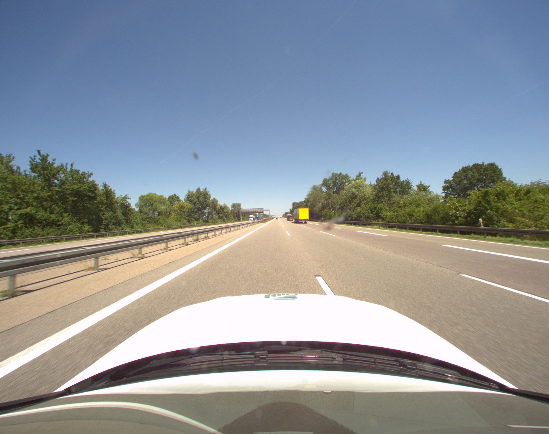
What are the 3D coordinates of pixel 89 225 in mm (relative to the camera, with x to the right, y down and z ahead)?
(-28018, 1470, 30490)

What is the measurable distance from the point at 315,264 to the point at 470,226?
46.7 ft

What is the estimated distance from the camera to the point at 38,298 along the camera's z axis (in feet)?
13.3

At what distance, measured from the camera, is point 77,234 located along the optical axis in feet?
90.6

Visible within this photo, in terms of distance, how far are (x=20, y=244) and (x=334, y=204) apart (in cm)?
5612

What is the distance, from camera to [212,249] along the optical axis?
10361 millimetres

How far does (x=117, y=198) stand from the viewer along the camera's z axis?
120 feet

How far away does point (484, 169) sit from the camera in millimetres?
66282

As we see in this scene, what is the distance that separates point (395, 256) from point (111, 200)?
137 feet

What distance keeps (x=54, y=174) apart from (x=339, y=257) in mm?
34910

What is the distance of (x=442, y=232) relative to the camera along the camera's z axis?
17891 mm

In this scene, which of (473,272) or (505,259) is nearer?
(473,272)

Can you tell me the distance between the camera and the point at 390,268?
606cm

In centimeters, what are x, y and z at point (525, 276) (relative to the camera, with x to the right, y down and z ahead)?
(602, 147, 501)

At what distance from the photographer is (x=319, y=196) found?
79279mm

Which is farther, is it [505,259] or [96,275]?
[505,259]

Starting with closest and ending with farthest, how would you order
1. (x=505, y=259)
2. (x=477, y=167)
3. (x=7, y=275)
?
1. (x=7, y=275)
2. (x=505, y=259)
3. (x=477, y=167)

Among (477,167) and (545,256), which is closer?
(545,256)

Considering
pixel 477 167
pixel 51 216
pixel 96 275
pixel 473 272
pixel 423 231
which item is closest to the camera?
pixel 473 272

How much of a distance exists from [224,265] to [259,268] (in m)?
1.32

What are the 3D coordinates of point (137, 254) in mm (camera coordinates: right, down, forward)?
(-6539, 1760, 9516)

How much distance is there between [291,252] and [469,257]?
21.3ft

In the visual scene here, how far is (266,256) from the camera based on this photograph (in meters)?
8.17
